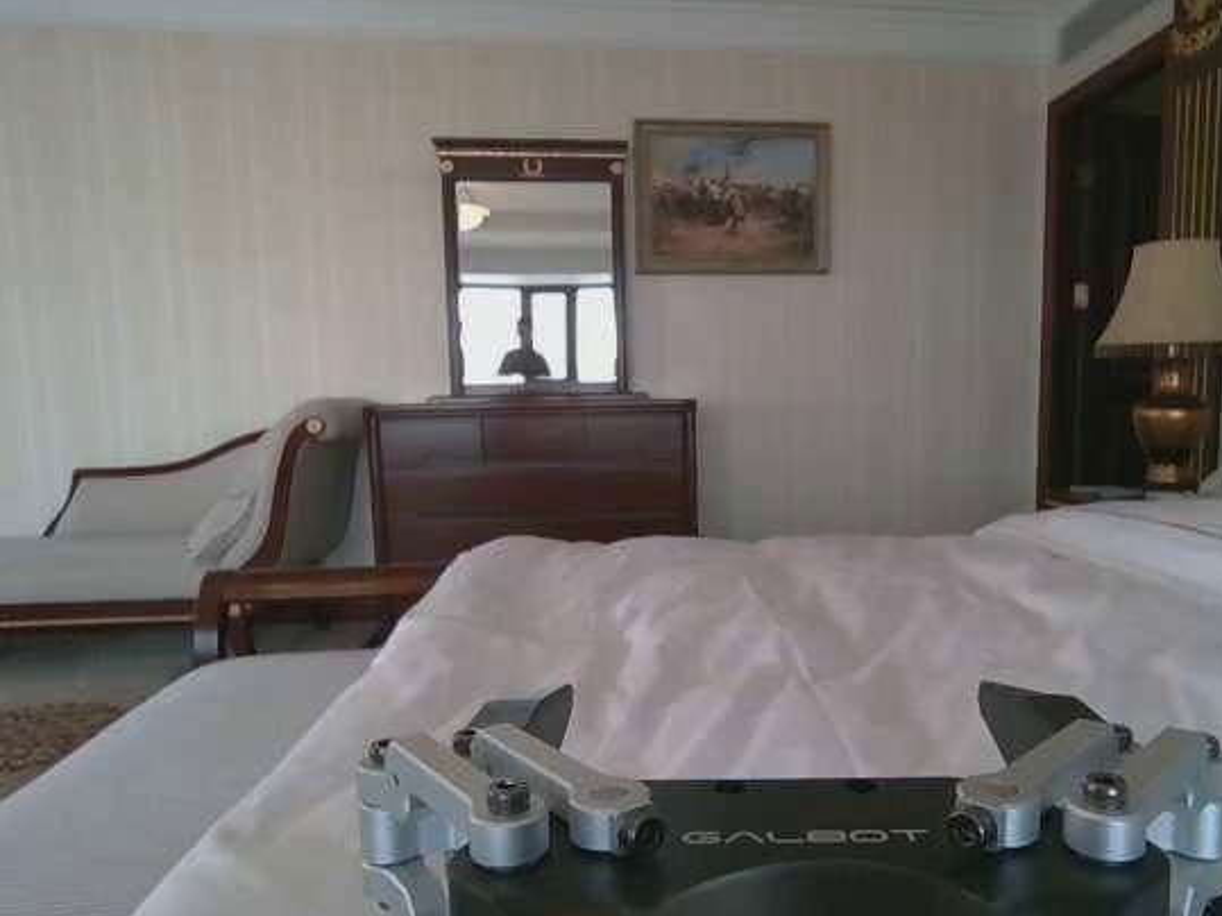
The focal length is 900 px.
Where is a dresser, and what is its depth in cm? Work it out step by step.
Pixel: (586, 468)
Edge pixels: (372, 485), (695, 462)
Size in the image = √((695 − 372)² + (485 − 462)²) = 324 px
Real size ≈ 114.6 cm
Depth = focal length × real size ÷ size in the image = 900 × 114.6 ÷ 324 = 318.3 cm
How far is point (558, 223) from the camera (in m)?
3.556
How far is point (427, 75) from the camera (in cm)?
345.5
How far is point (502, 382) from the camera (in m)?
3.599
